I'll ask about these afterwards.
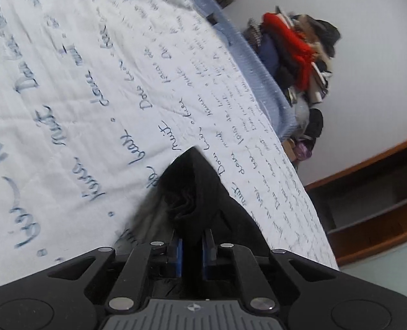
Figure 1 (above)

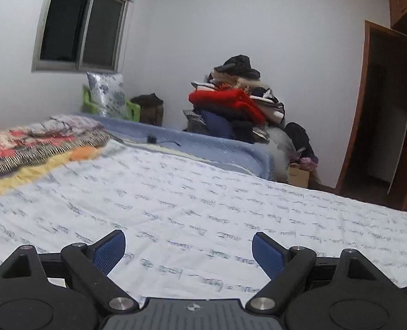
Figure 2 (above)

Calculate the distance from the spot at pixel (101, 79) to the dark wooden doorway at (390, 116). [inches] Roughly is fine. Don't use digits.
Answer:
one hundred sixty-five inches
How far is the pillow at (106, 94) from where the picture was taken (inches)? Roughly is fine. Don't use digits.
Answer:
eighty-seven inches
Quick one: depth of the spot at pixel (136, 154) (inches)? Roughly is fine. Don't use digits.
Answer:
thirty-four inches
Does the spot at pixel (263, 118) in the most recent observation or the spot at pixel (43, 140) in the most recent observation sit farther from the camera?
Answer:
the spot at pixel (263, 118) in the most recent observation
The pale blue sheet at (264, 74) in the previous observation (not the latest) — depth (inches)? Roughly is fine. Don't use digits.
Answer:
forty-four inches
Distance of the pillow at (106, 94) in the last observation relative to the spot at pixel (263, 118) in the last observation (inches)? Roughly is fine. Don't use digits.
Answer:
sixty-two inches
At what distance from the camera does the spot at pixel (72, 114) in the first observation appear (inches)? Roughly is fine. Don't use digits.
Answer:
eight inches
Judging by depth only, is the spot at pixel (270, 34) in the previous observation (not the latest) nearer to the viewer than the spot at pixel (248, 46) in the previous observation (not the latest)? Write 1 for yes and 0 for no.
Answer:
0
